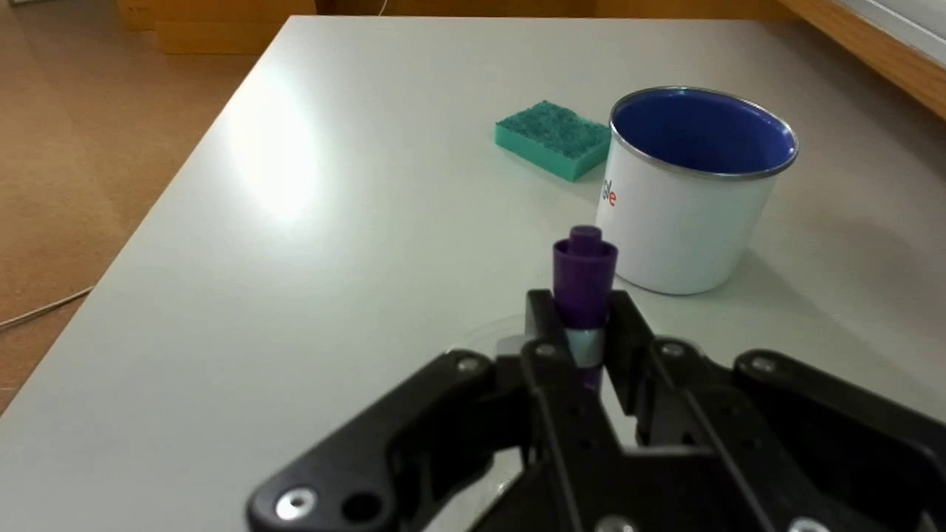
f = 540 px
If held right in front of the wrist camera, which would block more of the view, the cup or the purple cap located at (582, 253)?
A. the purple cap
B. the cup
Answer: B. the cup
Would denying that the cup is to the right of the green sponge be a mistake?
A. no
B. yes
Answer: B. yes
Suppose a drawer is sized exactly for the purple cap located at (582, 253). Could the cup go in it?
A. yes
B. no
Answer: B. no
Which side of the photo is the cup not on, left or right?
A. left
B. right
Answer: A. left
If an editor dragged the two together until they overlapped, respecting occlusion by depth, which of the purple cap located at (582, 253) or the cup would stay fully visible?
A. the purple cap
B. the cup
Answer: A. the purple cap
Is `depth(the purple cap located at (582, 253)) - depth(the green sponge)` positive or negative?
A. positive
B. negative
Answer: B. negative
